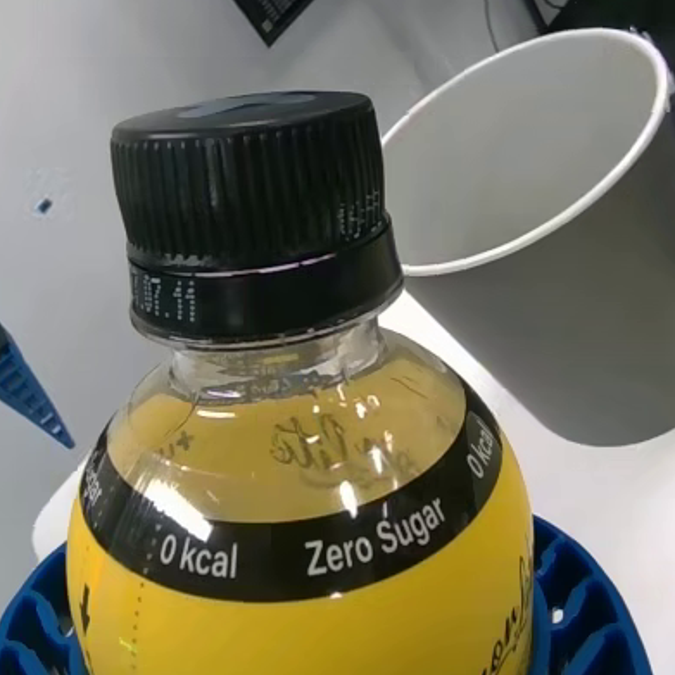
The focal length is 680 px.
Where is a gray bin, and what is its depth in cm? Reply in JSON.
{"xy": [586, 261], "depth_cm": 34.7}
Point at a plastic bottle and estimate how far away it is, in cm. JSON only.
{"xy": [309, 537], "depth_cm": 8.2}
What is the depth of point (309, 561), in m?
0.081
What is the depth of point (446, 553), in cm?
8.6
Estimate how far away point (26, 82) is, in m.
1.541
